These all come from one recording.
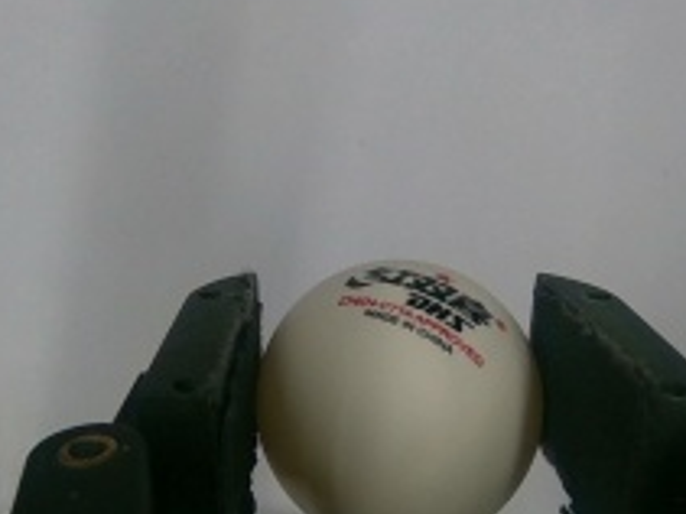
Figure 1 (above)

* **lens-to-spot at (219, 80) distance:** 32 centimetres.
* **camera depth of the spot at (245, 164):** 32 centimetres.
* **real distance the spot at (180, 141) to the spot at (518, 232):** 15 centimetres.
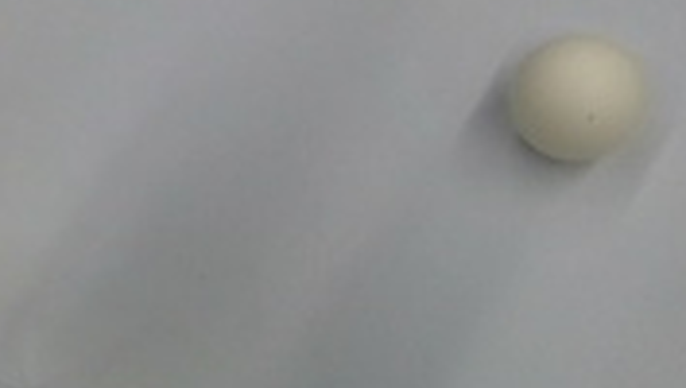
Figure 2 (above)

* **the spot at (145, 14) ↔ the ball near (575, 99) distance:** 17 centimetres.
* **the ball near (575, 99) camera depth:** 26 centimetres.
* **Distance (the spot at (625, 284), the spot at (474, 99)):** 8 centimetres.
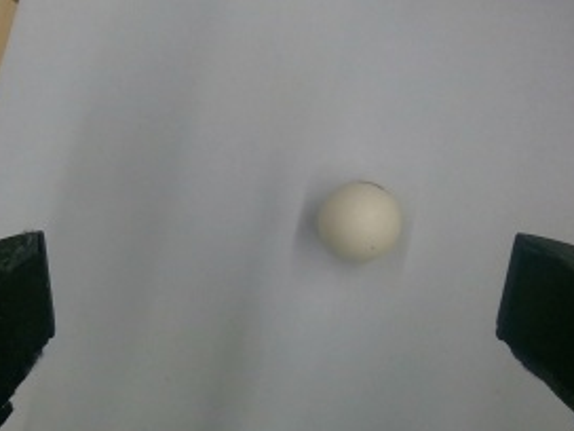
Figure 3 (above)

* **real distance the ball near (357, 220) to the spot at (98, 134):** 17 centimetres.
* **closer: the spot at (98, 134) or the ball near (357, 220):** The ball near (357, 220).
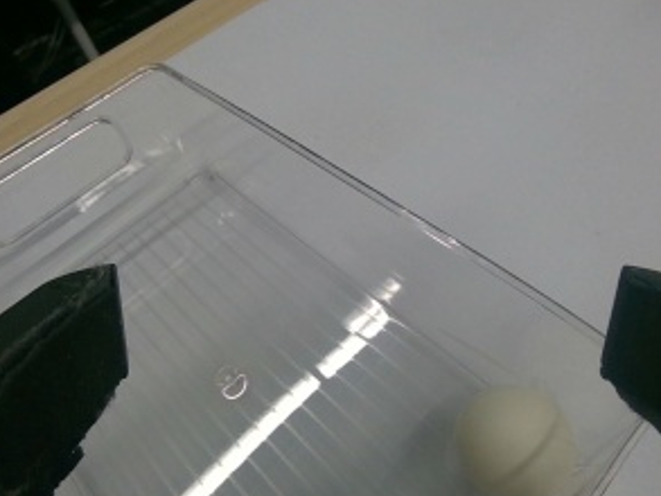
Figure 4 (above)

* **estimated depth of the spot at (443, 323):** 23 centimetres.
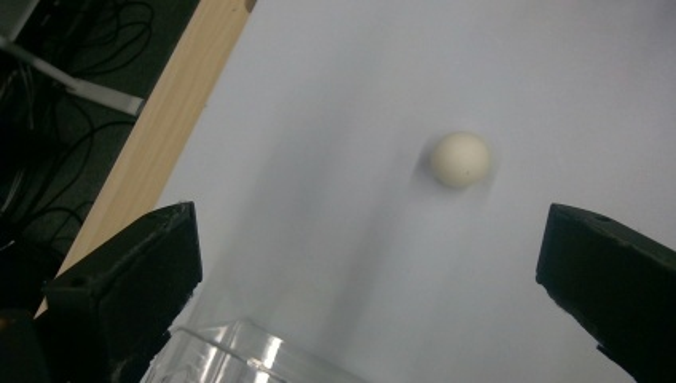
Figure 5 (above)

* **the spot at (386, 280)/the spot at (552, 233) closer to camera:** The spot at (552, 233).
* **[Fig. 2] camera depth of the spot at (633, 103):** 26 centimetres.
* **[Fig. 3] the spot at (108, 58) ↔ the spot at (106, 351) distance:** 18 centimetres.
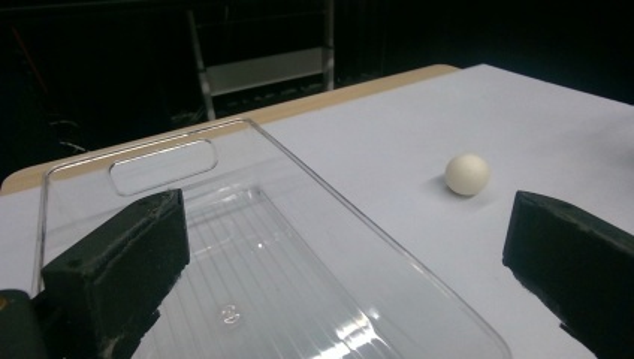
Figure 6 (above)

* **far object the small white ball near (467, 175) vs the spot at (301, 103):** The spot at (301, 103).
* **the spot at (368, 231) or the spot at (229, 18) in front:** The spot at (368, 231).
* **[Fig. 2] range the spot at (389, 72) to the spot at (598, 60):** 8 centimetres.
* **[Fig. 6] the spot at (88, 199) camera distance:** 25 centimetres.
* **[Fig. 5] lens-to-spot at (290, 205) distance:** 29 centimetres.
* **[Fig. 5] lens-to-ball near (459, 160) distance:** 23 centimetres.
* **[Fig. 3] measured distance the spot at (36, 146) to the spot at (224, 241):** 14 centimetres.
